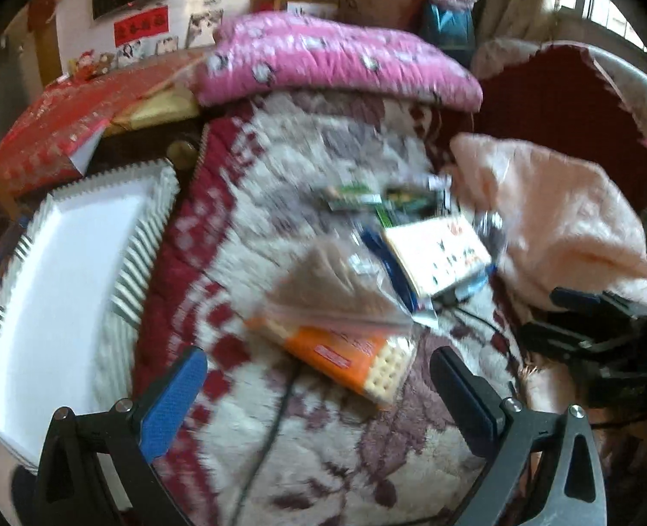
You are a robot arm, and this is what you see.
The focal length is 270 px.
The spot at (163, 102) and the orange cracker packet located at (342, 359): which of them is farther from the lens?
the spot at (163, 102)
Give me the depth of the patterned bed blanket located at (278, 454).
5.7 in
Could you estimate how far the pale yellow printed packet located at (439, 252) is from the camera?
7.5 in
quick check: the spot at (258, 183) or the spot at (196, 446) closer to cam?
the spot at (196, 446)
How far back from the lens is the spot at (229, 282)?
8.8 in
